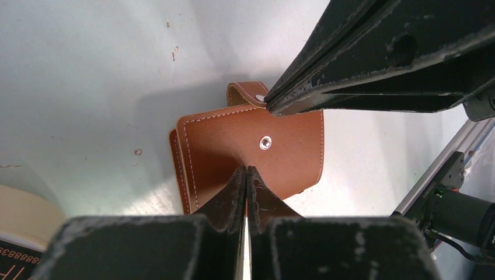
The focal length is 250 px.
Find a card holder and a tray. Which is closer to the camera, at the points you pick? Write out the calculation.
Card holder: at (251, 151), depth: about 15.0 cm
Tray: at (23, 213), depth: about 9.5 cm
Depths: 9.5 < 15.0
Answer: tray
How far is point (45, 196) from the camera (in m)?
0.12
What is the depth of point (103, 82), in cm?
12.3
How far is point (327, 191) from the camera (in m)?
0.24
